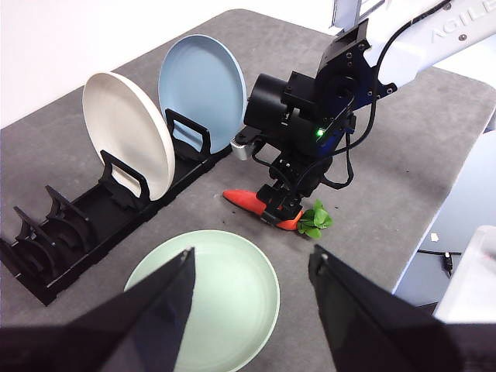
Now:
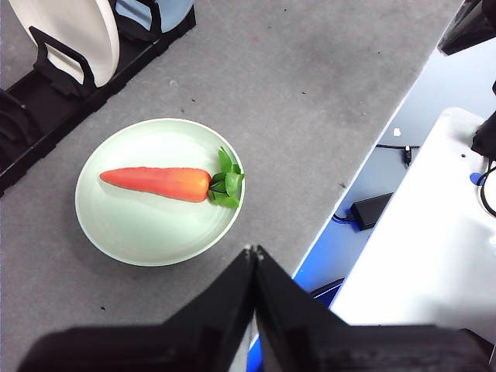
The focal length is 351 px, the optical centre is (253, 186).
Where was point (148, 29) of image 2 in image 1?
[199, 150]
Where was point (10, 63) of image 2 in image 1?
[78, 177]
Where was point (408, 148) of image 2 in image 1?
[448, 254]
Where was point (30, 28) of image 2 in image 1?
[101, 151]
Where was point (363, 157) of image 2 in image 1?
[399, 274]
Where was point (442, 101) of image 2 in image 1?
[479, 206]
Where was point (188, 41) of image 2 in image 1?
[232, 160]
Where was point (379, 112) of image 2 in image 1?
[412, 228]
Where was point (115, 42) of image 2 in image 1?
[171, 164]
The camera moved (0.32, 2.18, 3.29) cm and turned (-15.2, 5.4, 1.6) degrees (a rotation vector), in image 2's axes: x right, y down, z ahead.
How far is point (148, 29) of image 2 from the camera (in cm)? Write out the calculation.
Match in image 1: (199, 150)
Lens distortion: small
Corrected for the turn = (199, 150) rotated by (15.2, -5.4, -1.6) degrees = (157, 51)
Shift in y = 51 - 29 = 22 px
Pixels from centre = 51 - 186 = -135 px
Depth = (focal length * move down - pixels from centre * move ahead) / shift = (351 * 2.18 - (-135) * 3.29) / 22 = (765.18 - (-444.15)) / 22 = 1209.33 / 22 = 55.0 cm
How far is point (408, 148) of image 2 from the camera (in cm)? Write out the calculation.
Match in image 1: (448, 254)
Lens distortion: small
Corrected for the turn = (448, 254) rotated by (15.2, -5.4, -1.6) degrees = (405, 154)
Shift in y = 154 - 148 = 6 px, too small to triangulate
Depth ~ 139.4 cm
